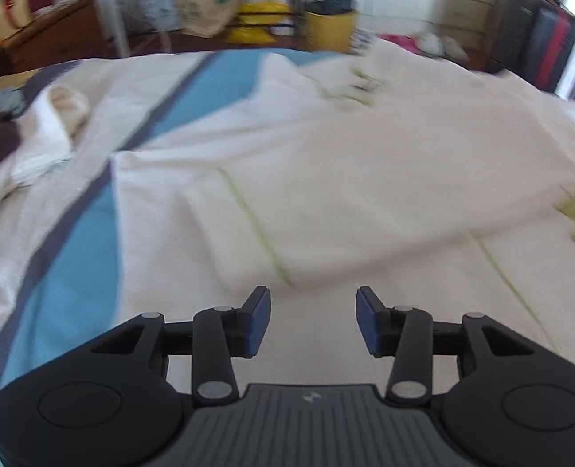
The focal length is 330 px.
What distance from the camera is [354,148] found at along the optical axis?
0.934 feet

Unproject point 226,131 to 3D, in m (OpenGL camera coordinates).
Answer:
(-0.063, 0.103, -0.324)

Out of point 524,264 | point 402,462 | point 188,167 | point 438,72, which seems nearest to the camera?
point 402,462

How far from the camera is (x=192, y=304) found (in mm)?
207

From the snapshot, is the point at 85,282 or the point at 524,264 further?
the point at 85,282

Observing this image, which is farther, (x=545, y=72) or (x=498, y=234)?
(x=545, y=72)

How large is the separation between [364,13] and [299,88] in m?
1.453

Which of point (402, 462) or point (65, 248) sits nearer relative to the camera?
point (402, 462)

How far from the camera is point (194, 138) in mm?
328

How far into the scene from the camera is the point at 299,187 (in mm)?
257

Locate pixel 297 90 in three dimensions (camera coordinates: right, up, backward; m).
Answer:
(0.009, 0.159, -0.345)

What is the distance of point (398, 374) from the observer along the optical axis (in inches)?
2.60

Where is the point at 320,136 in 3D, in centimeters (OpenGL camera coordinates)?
(3.0, 8.9, -29.4)

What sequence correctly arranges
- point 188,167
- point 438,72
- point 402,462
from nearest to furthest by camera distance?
point 402,462 → point 188,167 → point 438,72

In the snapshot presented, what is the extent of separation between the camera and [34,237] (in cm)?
27.1

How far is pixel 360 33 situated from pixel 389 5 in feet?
0.849

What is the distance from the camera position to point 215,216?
0.814 feet

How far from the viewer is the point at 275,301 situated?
0.674 ft

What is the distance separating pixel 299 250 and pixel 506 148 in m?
0.238

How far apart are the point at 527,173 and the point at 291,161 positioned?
0.746 feet

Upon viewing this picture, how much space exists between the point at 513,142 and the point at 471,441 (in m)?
0.337

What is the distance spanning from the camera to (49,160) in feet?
1.071

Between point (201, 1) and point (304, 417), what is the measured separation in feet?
4.837
